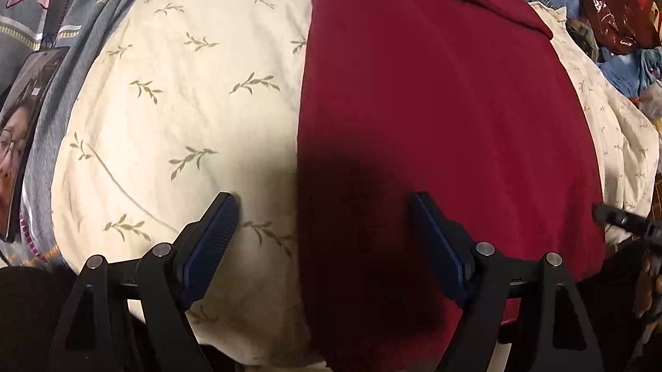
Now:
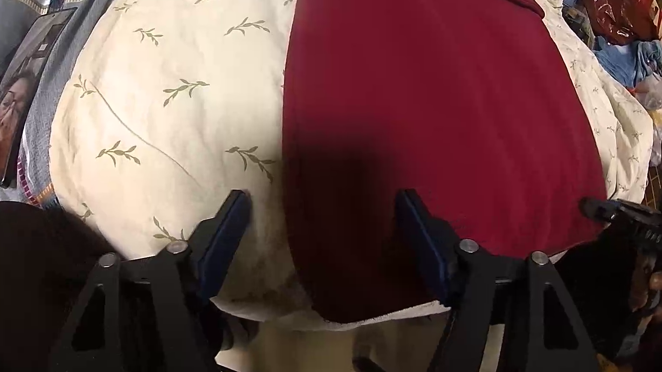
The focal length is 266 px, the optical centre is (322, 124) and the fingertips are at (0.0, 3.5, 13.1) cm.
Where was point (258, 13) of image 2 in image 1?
[265, 66]
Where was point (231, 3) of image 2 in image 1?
[234, 51]
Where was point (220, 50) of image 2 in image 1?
[224, 111]
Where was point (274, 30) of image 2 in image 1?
[284, 85]
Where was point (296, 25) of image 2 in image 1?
[306, 72]
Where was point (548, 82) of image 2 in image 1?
[556, 105]
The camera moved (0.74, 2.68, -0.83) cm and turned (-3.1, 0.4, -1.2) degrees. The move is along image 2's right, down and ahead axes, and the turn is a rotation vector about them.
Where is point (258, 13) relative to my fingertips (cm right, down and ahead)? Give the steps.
Match in image 1: (265, 66)
Lens distortion: too large to triangulate
Estimated depth ≈ 15.3 cm
Right of the camera ≈ -4.0 cm
Down from the camera ≈ -7.0 cm
Offset = (right, down, depth) - fingertips = (-4.0, -7.0, 15.3) - (0.0, 3.5, 13.1) = (-4.0, -10.5, 2.2) cm
Is that point where the fingertips would close? no
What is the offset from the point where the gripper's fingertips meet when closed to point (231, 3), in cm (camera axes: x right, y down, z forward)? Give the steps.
Match in image 1: (234, 51)
Lens distortion: too large to triangulate
Estimated depth ≈ 15.4 cm
Right of the camera ≈ -6.0 cm
Down from the camera ≈ -7.9 cm
Offset = (right, down, depth) - fingertips = (-6.0, -7.9, 15.4) - (0.0, 3.5, 13.1) = (-6.0, -11.4, 2.3) cm
Is that point where the fingertips would close? no
